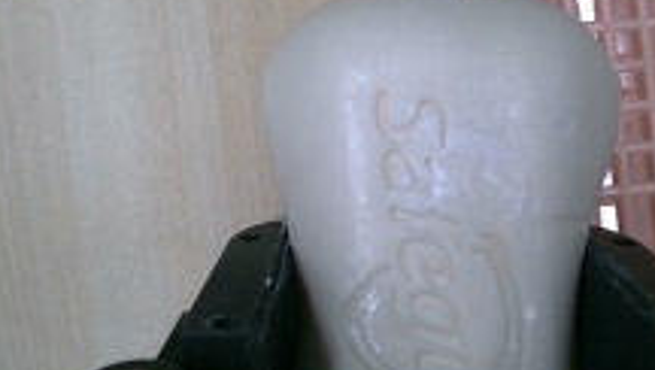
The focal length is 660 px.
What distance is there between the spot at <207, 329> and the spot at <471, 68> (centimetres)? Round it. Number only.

4

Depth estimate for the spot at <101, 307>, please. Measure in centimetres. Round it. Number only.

17

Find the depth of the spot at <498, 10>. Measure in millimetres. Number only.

77

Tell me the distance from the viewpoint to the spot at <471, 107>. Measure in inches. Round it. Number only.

3

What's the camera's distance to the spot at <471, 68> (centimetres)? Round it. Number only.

7

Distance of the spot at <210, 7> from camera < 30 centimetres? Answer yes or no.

Yes

